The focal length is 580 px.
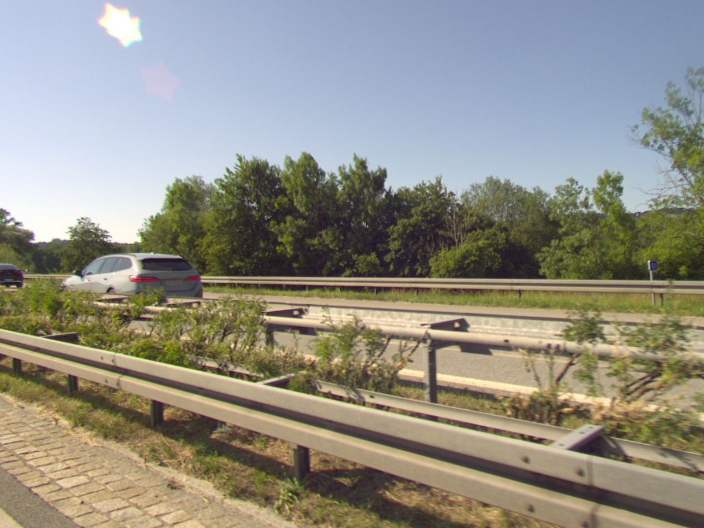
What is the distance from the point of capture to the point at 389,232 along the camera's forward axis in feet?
162

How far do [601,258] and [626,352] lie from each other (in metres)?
41.7

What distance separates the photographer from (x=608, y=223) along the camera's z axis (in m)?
35.2

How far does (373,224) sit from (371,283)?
30645 mm

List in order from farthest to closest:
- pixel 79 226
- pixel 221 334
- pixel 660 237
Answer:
1. pixel 79 226
2. pixel 660 237
3. pixel 221 334

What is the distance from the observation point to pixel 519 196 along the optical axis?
58.2m

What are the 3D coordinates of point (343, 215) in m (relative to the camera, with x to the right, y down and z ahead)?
(-0.70, -4.22, 51.93)

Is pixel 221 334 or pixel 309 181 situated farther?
pixel 309 181

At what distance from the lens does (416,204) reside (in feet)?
179

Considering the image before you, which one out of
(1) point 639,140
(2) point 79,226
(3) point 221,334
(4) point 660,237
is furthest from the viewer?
(2) point 79,226

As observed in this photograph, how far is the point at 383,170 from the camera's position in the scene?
5204cm

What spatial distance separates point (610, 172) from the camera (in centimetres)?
3594

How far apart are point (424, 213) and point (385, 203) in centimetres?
451

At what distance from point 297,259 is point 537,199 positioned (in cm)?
2406

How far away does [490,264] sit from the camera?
47.9 m

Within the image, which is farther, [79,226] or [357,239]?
[79,226]

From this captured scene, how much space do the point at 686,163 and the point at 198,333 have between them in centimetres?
3402

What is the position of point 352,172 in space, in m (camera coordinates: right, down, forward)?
(0.12, -7.88, 51.11)

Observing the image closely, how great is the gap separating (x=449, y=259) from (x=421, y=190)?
1092 centimetres

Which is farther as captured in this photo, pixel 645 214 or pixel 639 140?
pixel 639 140

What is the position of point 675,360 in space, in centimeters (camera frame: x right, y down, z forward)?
(158, 46, 271)

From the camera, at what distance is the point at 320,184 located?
54929mm

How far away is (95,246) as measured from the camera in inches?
2915
